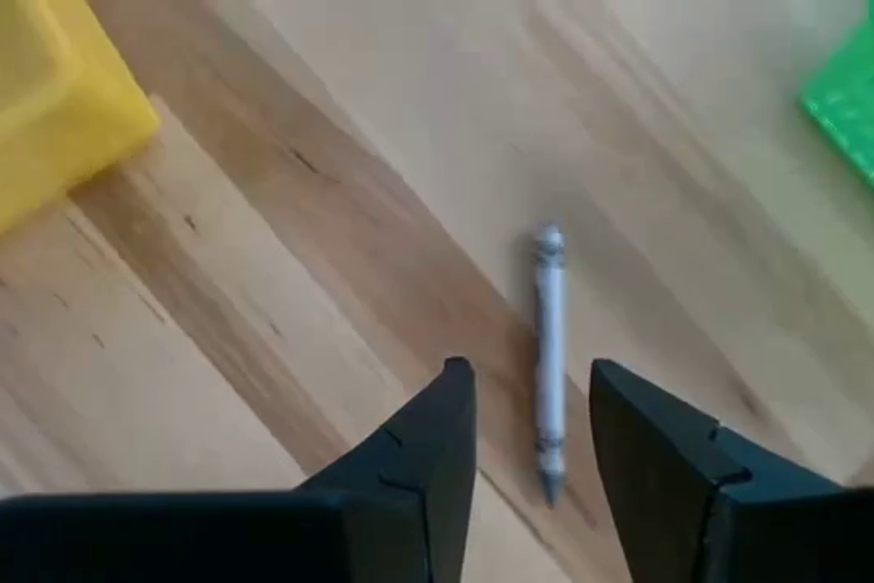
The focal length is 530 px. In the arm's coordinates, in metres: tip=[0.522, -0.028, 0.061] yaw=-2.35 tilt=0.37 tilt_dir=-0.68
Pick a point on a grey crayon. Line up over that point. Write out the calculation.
Grey crayon: pixel (547, 360)
Going straight down, the gripper lands at: (531, 348)
Offset right in the picture ~ 0.006 m
Offset up in the picture ~ -0.003 m
Picture right, in the arm's axes = (cos(yaw), sin(yaw)) = (cos(-2.35), sin(-2.35)) = (-0.703, -0.711)
Picture up, in the arm's axes = (-sin(yaw), cos(yaw)) = (0.711, -0.703)
Move = offset right * picture right + offset up * picture up = 0.006 * (-0.703, -0.711) + (-0.003) * (0.711, -0.703) = (-0.006, -0.002) m
New position = tip + move = (0.522, -0.028) + (-0.006, -0.002) = (0.516, -0.030) m
Distance to move = sqrt((-0.006)**2 + (-0.002)**2) = 0.006 m
Lined up before moving (within 0.02 m)? 0.006 < 0.02, so yes
